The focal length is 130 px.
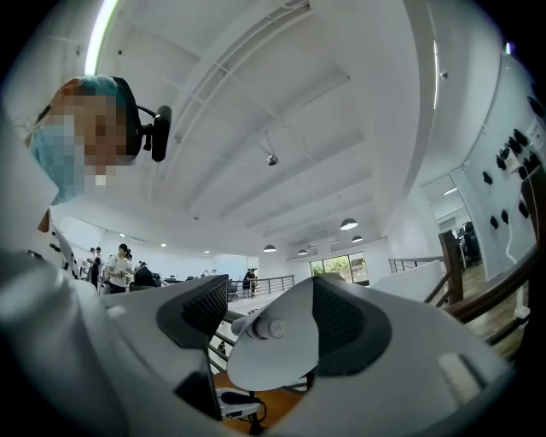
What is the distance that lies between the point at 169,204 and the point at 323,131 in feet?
17.48

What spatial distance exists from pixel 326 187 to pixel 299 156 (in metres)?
1.58

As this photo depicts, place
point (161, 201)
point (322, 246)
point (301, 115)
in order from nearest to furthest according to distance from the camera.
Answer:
point (301, 115)
point (161, 201)
point (322, 246)

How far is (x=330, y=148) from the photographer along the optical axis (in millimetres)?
2756

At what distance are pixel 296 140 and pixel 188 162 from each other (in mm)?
2637

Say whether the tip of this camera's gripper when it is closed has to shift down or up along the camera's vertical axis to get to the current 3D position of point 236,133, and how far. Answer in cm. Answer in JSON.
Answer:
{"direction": "up", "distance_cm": 172.0}

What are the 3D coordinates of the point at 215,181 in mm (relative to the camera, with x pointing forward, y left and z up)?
(3408, 1529, 956)

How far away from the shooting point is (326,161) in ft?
10.17

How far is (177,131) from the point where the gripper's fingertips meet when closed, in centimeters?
299.0

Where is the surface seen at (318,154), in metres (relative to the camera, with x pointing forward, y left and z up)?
(2.952, -1.224, 1.517)

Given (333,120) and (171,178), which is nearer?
(333,120)

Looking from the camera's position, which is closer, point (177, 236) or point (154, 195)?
point (154, 195)

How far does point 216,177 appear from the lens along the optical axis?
3.30 m

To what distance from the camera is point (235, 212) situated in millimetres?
5024

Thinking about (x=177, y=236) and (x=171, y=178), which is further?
(x=177, y=236)

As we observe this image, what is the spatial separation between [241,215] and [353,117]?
4.79 meters

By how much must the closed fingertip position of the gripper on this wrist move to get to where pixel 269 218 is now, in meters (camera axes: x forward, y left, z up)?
(5.231, 0.023, -0.060)

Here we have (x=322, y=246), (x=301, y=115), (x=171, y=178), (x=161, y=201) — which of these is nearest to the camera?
(x=301, y=115)

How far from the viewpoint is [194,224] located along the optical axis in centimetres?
464.6

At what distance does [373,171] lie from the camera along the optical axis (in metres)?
3.27

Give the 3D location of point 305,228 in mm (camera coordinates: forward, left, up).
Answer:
(6190, -1769, -638)

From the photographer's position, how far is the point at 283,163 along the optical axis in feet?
10.40

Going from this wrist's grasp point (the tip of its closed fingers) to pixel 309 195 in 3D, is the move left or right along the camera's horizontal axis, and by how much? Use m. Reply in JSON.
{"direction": "right", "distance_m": 1.381}

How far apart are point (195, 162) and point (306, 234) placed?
5.93 meters

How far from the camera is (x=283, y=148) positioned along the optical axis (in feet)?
9.11

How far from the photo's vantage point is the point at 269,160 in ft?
6.69

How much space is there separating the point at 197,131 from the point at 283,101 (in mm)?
1736
